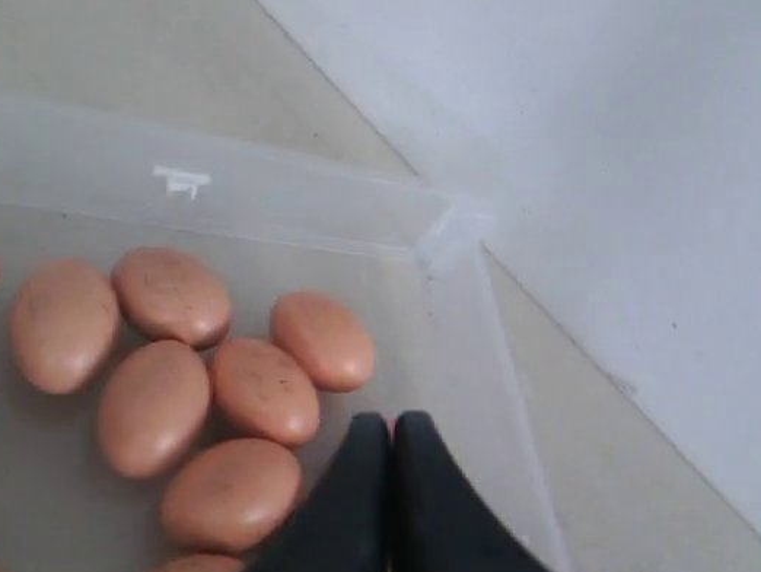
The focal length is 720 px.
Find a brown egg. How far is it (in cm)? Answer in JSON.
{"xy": [235, 491], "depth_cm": 28.8}
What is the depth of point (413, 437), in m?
0.106
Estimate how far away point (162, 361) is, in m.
0.310
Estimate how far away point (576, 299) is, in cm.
48.5
